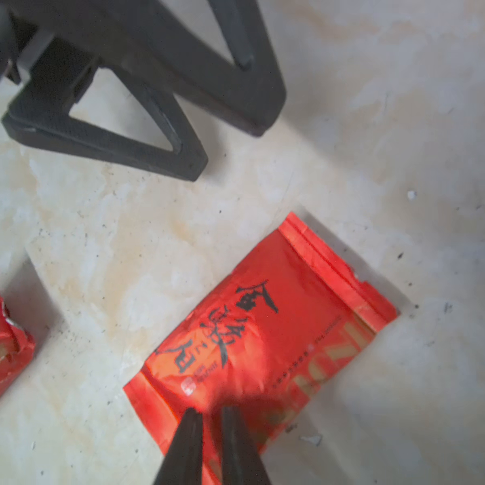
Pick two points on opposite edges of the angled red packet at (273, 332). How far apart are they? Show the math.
Physical size ≈ 9.2 cm
Opposite edges: (160, 447), (344, 262)
Size in the image = sqrt((344 - 160)^2 + (447 - 262)^2) = 261 px
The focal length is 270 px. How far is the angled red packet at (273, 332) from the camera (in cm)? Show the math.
Depth = focal length * physical size / size in the image = 270 * 9.2 / 261 = 9.5 cm
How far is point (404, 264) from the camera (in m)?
0.109
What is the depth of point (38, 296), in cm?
16.0
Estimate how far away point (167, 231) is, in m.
0.144
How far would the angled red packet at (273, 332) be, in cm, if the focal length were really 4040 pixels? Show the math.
Depth = focal length * physical size / size in the image = 4040 * 9.2 / 261 = 142.4 cm
